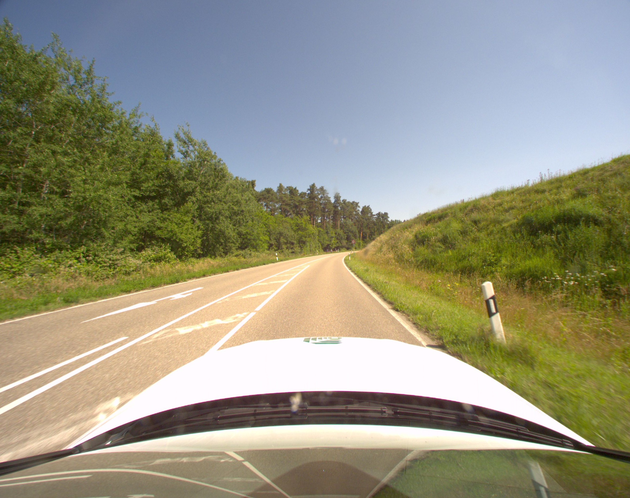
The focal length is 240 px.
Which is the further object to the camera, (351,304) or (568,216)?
(568,216)

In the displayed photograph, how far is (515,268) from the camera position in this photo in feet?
35.5

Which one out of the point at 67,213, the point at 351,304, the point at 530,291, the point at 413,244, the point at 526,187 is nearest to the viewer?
the point at 351,304

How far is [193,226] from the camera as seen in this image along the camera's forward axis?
67.7 feet

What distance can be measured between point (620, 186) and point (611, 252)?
529 centimetres

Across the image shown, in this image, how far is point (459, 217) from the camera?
20806 mm

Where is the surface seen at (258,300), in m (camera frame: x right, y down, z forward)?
(-1.82, 1.57, 7.11)

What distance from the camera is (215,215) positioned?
2413cm

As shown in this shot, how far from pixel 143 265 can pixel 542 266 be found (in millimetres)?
20781

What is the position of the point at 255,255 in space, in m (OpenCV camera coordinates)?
(-9.40, 1.17, 34.75)

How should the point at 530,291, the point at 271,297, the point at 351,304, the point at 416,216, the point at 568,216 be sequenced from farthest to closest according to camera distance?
1. the point at 416,216
2. the point at 568,216
3. the point at 530,291
4. the point at 271,297
5. the point at 351,304

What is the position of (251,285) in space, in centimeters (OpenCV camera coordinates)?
(-294, 160, 1022)

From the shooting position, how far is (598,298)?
7373 millimetres

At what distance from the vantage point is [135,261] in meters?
15.1

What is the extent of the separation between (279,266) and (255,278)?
8.85m

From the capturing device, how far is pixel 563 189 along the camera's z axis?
13871 mm

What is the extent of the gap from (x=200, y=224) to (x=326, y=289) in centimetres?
1907

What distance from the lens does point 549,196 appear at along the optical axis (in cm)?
1370

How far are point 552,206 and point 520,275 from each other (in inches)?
233

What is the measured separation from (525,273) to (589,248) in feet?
6.91

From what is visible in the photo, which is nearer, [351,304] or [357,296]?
[351,304]

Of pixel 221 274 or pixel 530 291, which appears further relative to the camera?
pixel 221 274

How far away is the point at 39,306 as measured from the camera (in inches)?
236
